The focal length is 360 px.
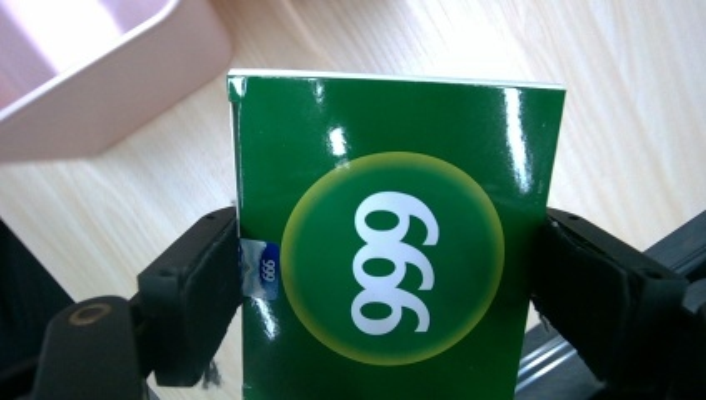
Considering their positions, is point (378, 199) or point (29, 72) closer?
point (378, 199)

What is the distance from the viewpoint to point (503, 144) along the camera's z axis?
0.267 feet

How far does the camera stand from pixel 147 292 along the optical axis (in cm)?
6.3

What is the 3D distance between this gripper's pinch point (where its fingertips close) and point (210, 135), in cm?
20.7

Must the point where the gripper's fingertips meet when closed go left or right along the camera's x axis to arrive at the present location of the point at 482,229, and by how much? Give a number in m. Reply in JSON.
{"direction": "right", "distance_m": 0.022}

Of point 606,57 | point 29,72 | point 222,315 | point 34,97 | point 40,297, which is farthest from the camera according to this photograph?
point 606,57

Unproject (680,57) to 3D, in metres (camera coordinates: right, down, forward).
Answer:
(0.284, -0.123, 0.312)

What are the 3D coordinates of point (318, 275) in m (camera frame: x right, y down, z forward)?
(-0.008, 0.019, 0.088)

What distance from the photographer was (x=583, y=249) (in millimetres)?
74

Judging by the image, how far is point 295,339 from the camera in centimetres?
9.2

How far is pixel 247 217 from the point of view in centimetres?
8.6

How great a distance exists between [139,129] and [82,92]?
0.358 ft

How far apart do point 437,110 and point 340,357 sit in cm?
6.5

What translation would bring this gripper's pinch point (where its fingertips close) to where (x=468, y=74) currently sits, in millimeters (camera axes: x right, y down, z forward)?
(85, -108, 179)

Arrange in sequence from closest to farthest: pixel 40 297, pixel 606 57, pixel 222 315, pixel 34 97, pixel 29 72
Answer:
pixel 222 315 < pixel 34 97 < pixel 29 72 < pixel 40 297 < pixel 606 57

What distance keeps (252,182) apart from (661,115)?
383 millimetres

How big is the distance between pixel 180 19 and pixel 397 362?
6.43 inches

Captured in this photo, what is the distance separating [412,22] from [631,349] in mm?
272

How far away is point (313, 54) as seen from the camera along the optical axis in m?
0.275

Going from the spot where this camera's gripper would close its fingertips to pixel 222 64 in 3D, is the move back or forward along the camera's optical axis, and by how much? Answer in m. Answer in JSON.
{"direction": "forward", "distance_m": 0.140}

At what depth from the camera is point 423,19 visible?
11.07 inches

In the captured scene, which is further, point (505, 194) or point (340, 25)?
point (340, 25)

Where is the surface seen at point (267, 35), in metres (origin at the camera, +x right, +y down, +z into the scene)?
(-0.064, -0.122, 0.269)

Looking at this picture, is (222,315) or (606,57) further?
(606,57)

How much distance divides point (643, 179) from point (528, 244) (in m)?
0.324

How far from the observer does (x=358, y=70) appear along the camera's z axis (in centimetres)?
28.1

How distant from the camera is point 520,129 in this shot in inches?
3.18
